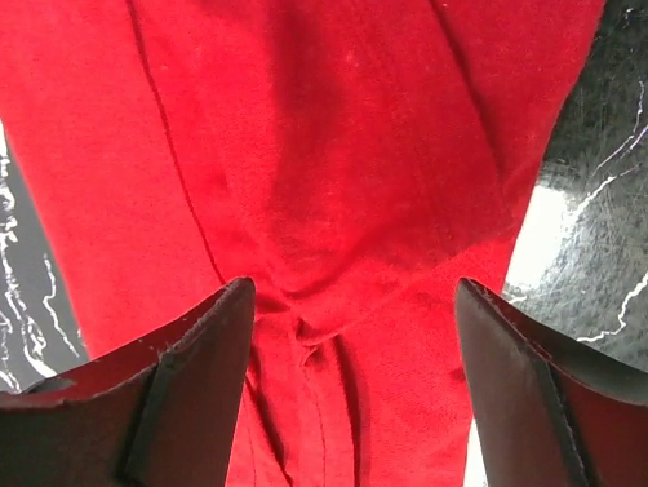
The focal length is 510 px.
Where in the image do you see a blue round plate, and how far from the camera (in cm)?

I can't answer that: there isn't a blue round plate in the photo.

